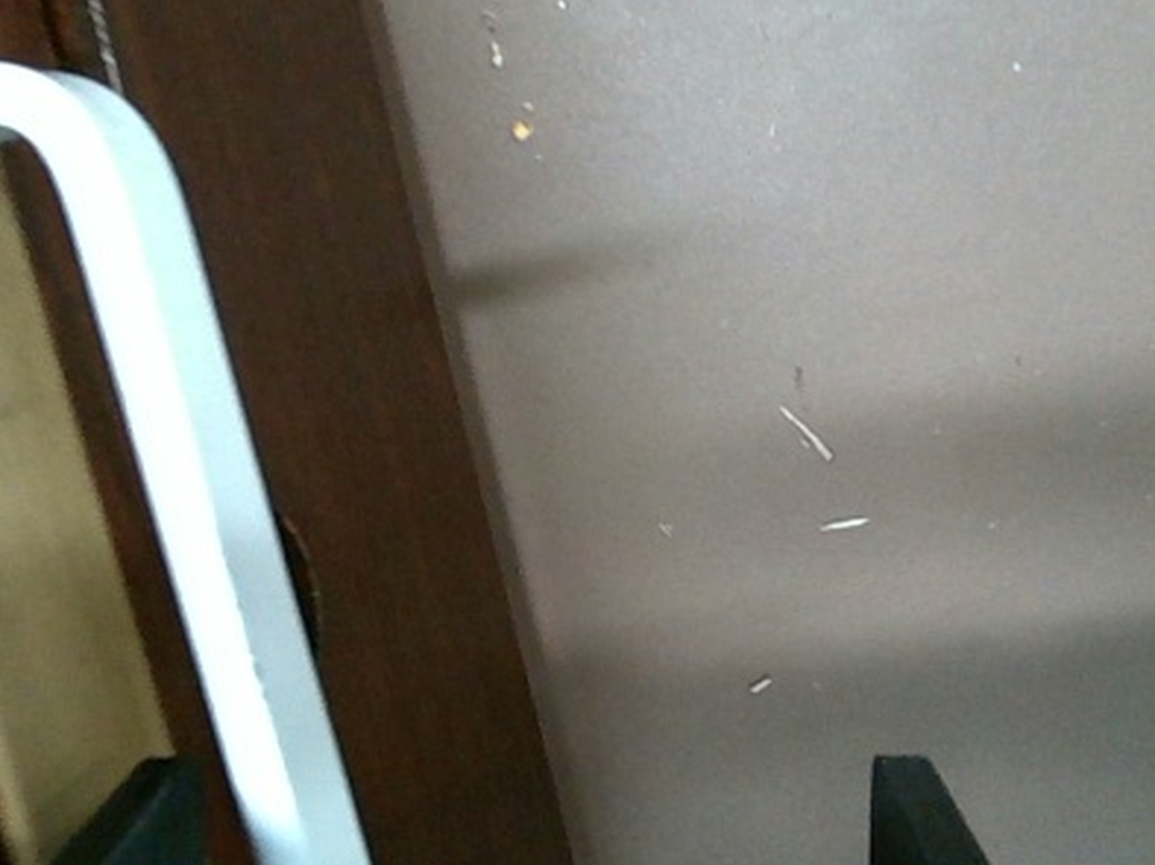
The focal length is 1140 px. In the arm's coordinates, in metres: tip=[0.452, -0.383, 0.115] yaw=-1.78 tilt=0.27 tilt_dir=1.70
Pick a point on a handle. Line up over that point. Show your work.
Handle: at (192, 494)
Going straight down, the gripper lands at: (693, 518)
Offset right in the picture: about -0.033 m
Offset up in the picture: about 0.050 m
Picture right, in the arm's axes = (cos(yaw), sin(yaw)) = (cos(-1.78), sin(-1.78)) = (-0.208, -0.978)
Picture up, in the arm's axes = (-sin(yaw), cos(yaw)) = (0.978, -0.208)
Move = offset right * picture right + offset up * picture up = -0.033 * (-0.208, -0.978) + 0.050 * (0.978, -0.208) = (0.056, 0.022) m
Target = tip + move = (0.452, -0.383) + (0.056, 0.022) = (0.508, -0.361) m
Length of the move = sqrt(0.056^2 + 0.022^2) = 0.060 m
Lined up before the move (within 0.02 m)? 0.060 >= 0.02, so no
